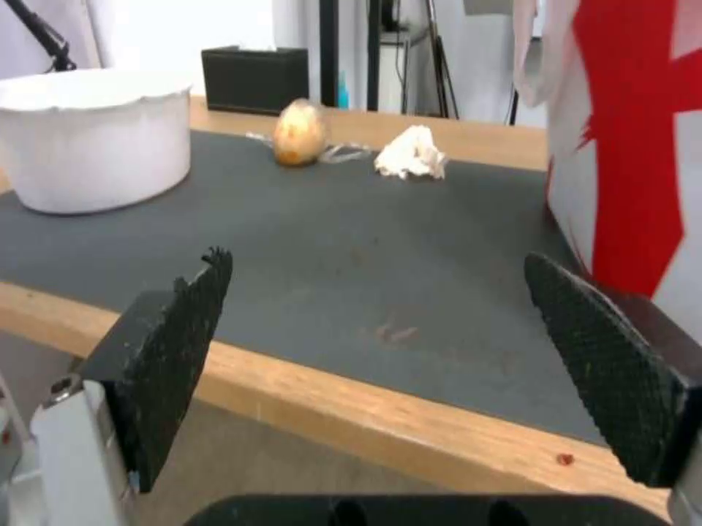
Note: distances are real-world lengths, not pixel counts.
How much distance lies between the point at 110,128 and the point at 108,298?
0.15 m

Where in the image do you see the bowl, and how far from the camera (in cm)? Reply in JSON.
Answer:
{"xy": [88, 139], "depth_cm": 36.2}

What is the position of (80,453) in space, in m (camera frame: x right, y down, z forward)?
(-0.046, 0.025, 0.060)

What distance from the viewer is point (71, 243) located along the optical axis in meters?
0.36

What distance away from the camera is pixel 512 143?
633 millimetres

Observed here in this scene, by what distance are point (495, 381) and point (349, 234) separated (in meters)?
0.19

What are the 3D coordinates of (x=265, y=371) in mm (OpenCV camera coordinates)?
(-59, 57, 244)

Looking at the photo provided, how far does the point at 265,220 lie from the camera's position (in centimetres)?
39.6

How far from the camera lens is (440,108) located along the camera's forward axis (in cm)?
275.6

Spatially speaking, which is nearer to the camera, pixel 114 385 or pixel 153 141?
pixel 114 385

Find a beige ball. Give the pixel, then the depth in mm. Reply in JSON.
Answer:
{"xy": [297, 132], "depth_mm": 507}

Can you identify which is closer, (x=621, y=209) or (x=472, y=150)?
(x=621, y=209)

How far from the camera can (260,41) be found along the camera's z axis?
0.78m

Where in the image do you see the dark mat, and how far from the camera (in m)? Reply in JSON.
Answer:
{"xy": [328, 241], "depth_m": 0.364}

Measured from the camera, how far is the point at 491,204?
1.429 feet

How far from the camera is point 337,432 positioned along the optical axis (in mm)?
229

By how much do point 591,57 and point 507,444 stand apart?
198 mm

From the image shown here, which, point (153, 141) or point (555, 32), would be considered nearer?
point (555, 32)

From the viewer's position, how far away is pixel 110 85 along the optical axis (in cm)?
52.3

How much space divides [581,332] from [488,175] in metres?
0.45

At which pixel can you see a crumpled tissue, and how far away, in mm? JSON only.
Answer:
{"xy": [412, 153], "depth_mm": 521}
